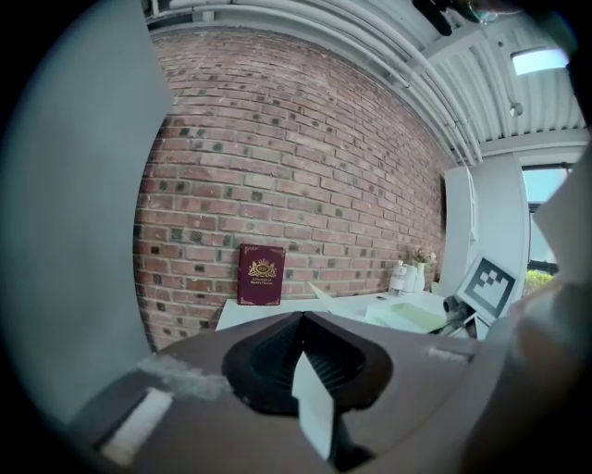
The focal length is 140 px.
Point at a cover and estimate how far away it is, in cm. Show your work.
Position in the image: (260, 262)
Endpoints: (239, 274), (282, 276)
Span in the image = sqrt((282 - 239)**2 + (276 - 274)**2) = 43 px
Real span ~ 15.2 cm
Distance from the camera = focal length * real span / span in the image = 140 * 15.2 / 43 = 49.5 cm
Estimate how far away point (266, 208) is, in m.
0.509
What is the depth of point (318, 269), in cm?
60.2
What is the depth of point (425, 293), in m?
0.713
